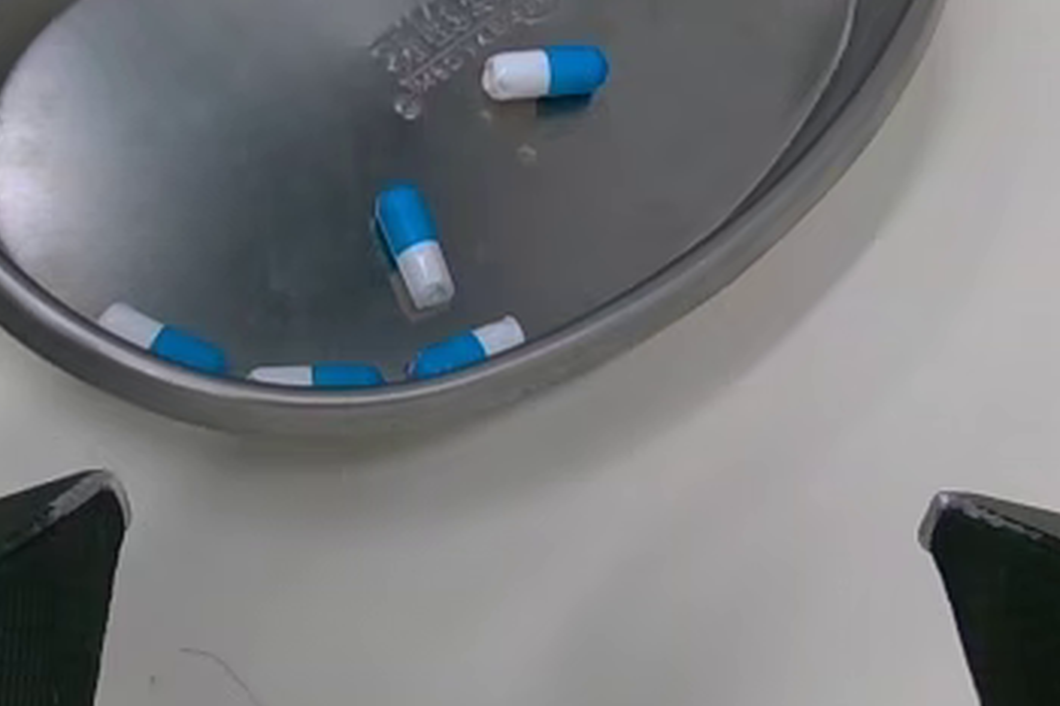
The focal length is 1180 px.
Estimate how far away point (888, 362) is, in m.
0.185
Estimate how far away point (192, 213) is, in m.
0.174
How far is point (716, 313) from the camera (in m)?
0.184
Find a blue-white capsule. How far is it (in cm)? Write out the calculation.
Position in the image: (558, 71)
Edge pixels: (486, 72), (610, 72)
Apparent size = 610 - 486 = 124 px
Actual size ~ 2.0 cm
Distance from the camera = focal length * actual size / apparent size = 1180 * 2.0 / 124 = 19.0 cm
